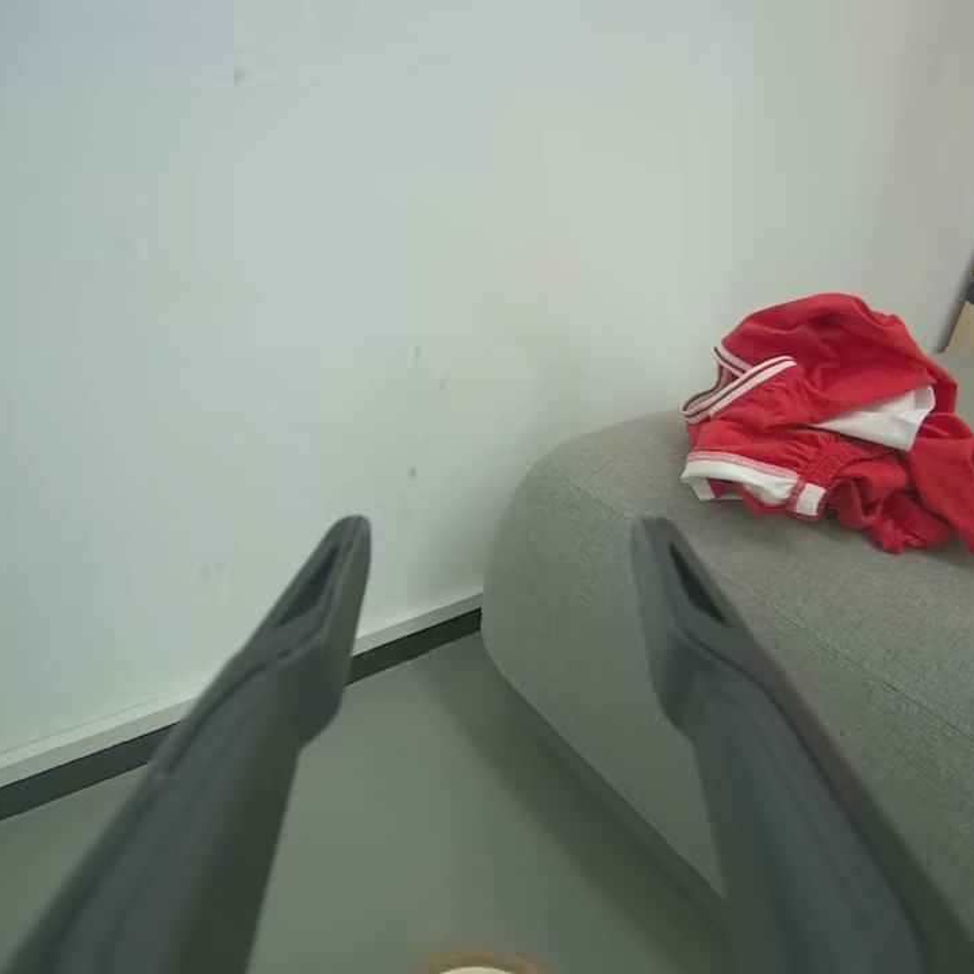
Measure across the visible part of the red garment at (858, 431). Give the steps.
True size ≈ 14.1 cm
Edges: (836, 510), (891, 317)
Size in pixels = √((891 − 836)² + (510 − 317)²) = 201 px
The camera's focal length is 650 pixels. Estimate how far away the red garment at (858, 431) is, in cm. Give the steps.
Depth = focal length × true size / size in pixels = 650 × 14.1 / 201 = 45.6 cm
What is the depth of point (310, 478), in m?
0.60
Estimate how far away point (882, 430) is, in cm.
44.0
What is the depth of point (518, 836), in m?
0.61
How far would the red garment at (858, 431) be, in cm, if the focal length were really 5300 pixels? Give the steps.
Depth = focal length × true size / size in pixels = 5300 × 14.1 / 201 = 371.8 cm
